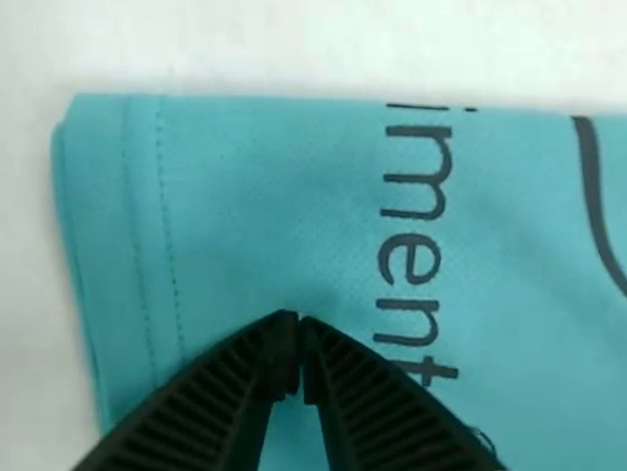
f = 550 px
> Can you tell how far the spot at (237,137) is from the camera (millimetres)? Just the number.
113
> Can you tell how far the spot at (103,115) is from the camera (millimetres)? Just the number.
115
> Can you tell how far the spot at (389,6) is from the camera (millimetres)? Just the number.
119
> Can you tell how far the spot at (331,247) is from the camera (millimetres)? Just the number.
120
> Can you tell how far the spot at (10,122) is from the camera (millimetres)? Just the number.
122
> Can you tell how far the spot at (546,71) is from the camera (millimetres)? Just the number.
122
